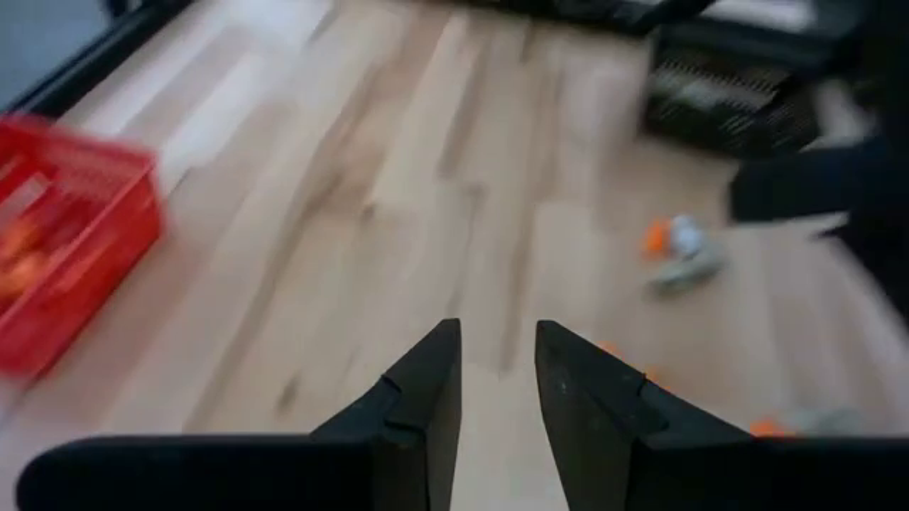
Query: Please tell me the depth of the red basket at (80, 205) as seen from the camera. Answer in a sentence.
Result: The camera is separated from the red basket at (80, 205) by 0.326m.
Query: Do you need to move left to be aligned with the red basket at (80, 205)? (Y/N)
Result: Y
